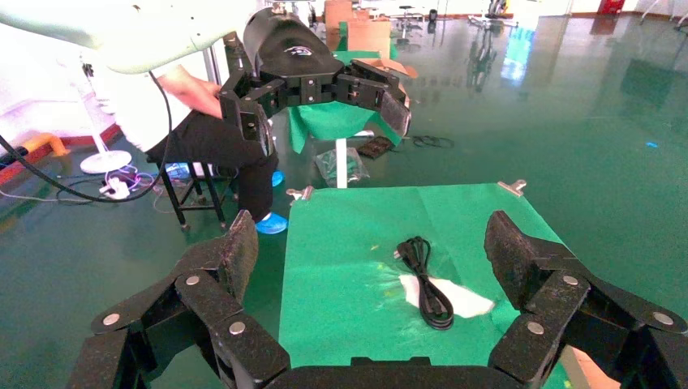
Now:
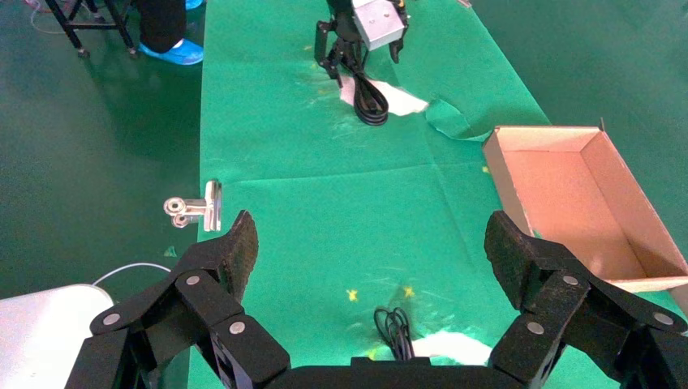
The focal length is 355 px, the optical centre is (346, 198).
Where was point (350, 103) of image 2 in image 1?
[415, 305]
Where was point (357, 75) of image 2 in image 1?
[420, 276]
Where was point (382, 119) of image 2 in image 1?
[448, 323]
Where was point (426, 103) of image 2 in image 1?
[491, 302]
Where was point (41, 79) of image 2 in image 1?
[150, 250]
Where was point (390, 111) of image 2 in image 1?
[455, 313]
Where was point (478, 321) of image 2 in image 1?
out of view
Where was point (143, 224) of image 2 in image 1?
out of view
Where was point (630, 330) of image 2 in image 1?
on the gripper
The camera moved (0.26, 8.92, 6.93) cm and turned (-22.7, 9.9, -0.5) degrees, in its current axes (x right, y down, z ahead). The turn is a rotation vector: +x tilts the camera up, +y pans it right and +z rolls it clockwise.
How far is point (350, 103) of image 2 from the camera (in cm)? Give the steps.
Same point in image 1: (415, 305)
Lens distortion: small
Without the rotation = (415, 305) rotated by (22.7, -9.9, 0.5) degrees = (350, 161)
Disparity in y = 161 - 103 = 58 px
Pixels from centre = 161 - 198 = -37 px
Depth = (focal length * move down - pixels from centre * move ahead) / disparity = (355 * 8.92 - (-37) * 6.93) / 58 = (3166.6 - (-256.41)) / 58 = 3423.01 / 58 = 59.0 cm
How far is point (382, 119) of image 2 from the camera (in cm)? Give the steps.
Same point in image 1: (448, 323)
Lens distortion: small
Without the rotation = (448, 323) rotated by (22.7, -9.9, 0.5) degrees = (379, 176)
Disparity in y = 176 - 119 = 57 px
Pixels from centre = 176 - 198 = -22 px
Depth = (focal length * move down - pixels from centre * move ahead) / disparity = (355 * 8.92 - (-22) * 6.93) / 57 = (3166.6 - (-152.46)) / 57 = 3319.06 / 57 = 58.2 cm
